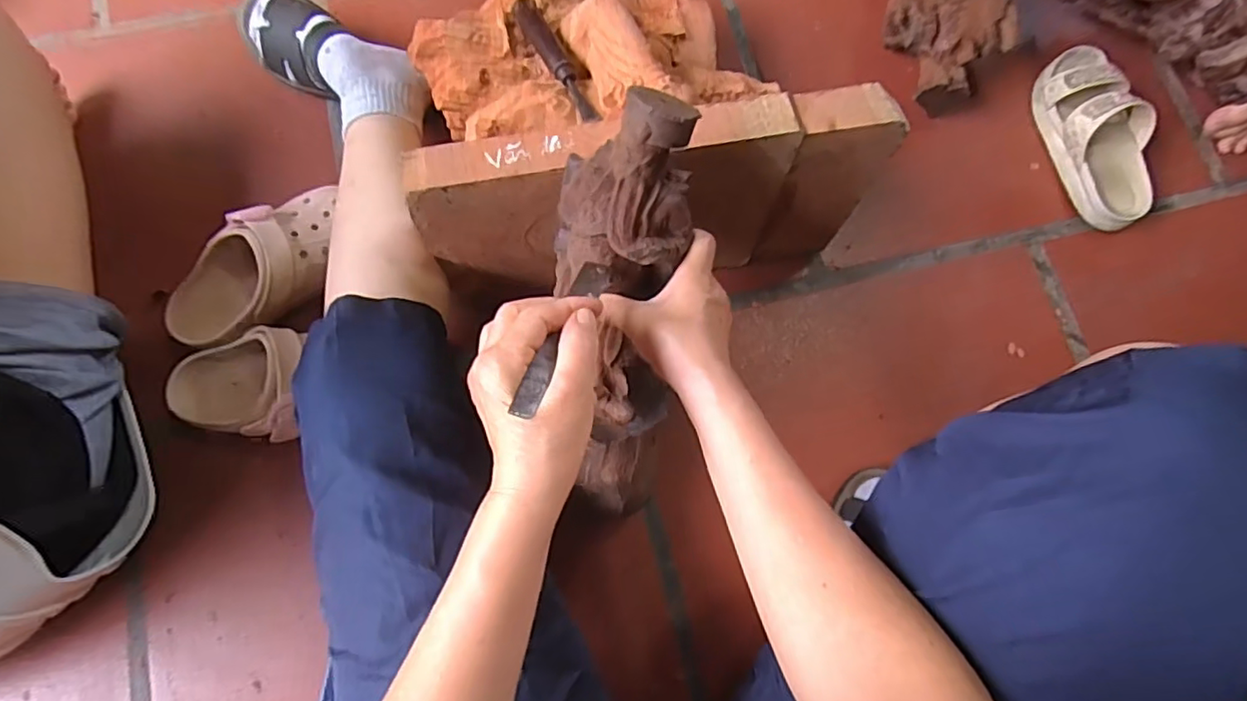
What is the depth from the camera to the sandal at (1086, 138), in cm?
71.4
